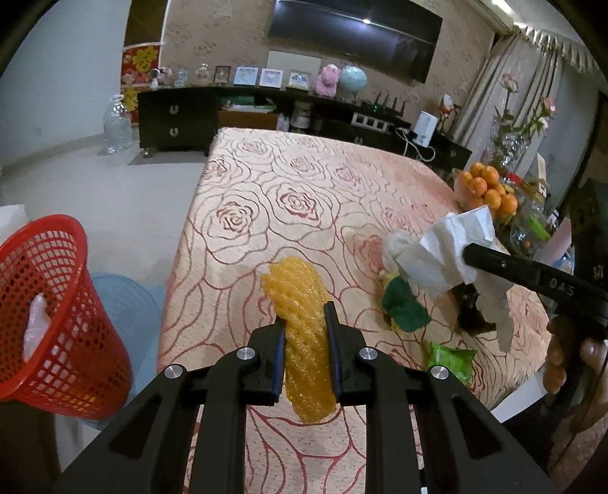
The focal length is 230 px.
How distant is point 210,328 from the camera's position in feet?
0.592

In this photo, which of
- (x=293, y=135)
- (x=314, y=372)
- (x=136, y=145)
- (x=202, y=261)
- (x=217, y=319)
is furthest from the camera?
(x=136, y=145)

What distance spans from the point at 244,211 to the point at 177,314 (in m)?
0.167

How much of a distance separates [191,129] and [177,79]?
36.5 centimetres

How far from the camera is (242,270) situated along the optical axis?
233mm

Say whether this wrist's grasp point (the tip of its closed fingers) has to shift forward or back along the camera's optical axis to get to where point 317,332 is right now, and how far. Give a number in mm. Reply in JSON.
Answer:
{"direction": "back", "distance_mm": 34}

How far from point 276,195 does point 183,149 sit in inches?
52.82

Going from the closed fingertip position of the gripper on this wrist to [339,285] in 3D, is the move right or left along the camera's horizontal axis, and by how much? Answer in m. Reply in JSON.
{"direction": "right", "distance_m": 0.038}

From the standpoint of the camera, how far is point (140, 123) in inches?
38.44

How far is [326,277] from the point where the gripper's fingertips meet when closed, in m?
0.121

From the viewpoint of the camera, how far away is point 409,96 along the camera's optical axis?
4.948ft

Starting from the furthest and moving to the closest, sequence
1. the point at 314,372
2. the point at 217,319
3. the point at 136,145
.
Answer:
the point at 136,145
the point at 217,319
the point at 314,372

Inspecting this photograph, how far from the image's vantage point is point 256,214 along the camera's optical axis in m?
0.302

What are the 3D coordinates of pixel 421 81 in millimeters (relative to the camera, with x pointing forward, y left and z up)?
(1321, -932, 1358)

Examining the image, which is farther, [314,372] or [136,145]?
[136,145]

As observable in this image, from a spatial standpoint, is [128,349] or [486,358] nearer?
[486,358]

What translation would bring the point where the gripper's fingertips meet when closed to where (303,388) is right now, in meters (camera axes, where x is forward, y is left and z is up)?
(-0.041, 0.000, -0.024)

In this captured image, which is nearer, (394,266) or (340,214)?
(394,266)

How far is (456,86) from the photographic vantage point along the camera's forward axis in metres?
1.404

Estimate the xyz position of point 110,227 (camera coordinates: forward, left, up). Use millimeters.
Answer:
(734, 812, 106)

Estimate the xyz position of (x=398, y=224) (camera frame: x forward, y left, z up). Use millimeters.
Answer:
(364, -155, 47)

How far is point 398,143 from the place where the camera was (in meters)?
1.336

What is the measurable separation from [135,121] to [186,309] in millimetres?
1938

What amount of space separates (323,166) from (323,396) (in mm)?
451

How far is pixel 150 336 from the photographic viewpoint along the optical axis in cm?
25.7

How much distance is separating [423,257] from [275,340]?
0.508 feet

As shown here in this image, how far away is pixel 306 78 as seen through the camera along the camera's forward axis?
43.21 inches
